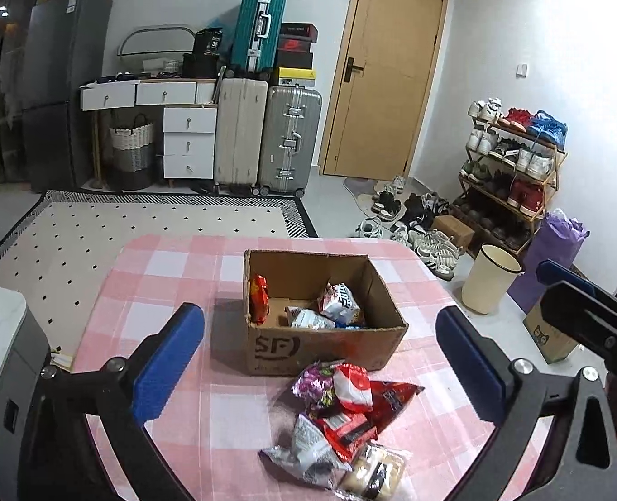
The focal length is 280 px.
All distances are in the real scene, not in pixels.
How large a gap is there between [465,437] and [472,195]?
1.839 metres

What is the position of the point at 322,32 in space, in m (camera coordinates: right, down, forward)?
(0.095, -1.672, 1.669)

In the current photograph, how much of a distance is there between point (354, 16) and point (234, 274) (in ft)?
7.392

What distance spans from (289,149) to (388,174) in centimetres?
126.0

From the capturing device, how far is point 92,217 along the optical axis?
4.173ft

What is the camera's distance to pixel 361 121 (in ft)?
7.229

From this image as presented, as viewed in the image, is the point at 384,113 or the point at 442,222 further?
the point at 384,113

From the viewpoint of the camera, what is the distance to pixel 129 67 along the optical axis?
1389mm

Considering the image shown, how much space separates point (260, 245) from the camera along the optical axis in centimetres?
60.6

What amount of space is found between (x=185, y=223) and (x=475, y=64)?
8.112 feet

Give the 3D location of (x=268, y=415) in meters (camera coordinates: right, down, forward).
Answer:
(-0.051, 0.207, 0.302)

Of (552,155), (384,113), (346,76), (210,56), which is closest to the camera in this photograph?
(552,155)

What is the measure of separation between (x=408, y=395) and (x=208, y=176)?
175.0 cm

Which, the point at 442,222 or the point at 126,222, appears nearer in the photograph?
the point at 126,222

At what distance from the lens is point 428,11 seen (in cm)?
165.0

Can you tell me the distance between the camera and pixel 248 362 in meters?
0.328

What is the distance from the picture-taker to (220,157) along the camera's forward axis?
1.650 meters

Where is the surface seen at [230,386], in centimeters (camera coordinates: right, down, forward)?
(-10.3, 18.1, 32.7)

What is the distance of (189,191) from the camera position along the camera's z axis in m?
1.724

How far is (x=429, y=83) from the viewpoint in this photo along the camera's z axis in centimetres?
209.0

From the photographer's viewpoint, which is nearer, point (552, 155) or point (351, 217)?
point (552, 155)

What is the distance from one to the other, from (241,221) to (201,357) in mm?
1234

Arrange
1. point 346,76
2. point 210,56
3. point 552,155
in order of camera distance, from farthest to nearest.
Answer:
point 346,76 > point 210,56 > point 552,155
